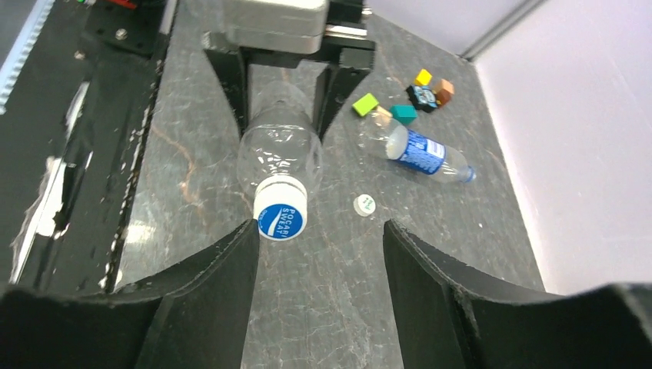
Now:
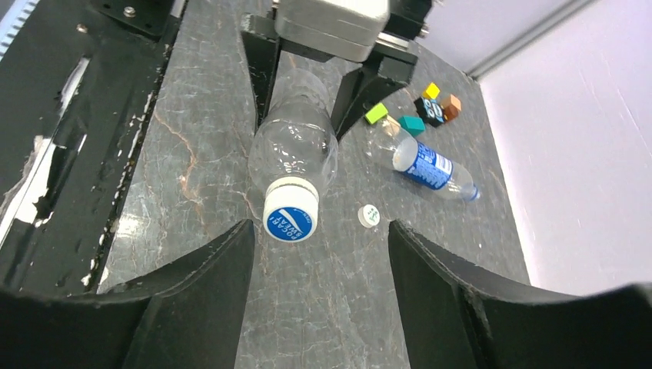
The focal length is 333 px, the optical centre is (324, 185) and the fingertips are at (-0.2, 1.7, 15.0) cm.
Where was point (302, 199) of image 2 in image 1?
[290, 195]
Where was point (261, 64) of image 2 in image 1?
[231, 79]
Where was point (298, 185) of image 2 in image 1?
[286, 183]
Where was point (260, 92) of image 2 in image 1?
[237, 105]
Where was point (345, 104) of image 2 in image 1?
[320, 102]
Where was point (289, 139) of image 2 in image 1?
[270, 143]
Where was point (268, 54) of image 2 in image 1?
[234, 67]
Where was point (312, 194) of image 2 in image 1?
[300, 191]
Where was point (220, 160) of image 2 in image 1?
[217, 164]
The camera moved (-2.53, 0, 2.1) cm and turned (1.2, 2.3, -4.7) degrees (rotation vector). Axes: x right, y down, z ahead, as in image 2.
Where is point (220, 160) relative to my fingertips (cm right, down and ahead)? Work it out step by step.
Same point in image 1: (217, 164)
Lens distortion: small
With the camera's turn undone = (217, 164) rotated by (-1.2, -2.3, 4.7) degrees = (204, 161)
Disparity in x = 204 − 220 = -16 px
Pixels from centre = 204 − 324 = -120 px
Depth = (focal length × move right − pixels from centre × move ahead) / disparity = (333 × (-2.53) − (-120) × 2.1) / (-16) = (-842.49 − (-252)) / (-16) = -590.49 / (-16) = 36.9 cm
Right of the camera = (x − centre x) × depth / focal length = (220 − 324) × 36.9 / 333 = -11.5 cm
Down from the camera = (y − centre y) × depth / focal length = (160 − 185) × 36.9 / 333 = -2.8 cm
Offset = (right, down, depth) − fingertips = (-11.5, -2.8, 36.9) − (-0.2, 1.7, 15.0) = (-11.3, -4.5, 21.9) cm
If I closed now, would that point be between the fingertips? no
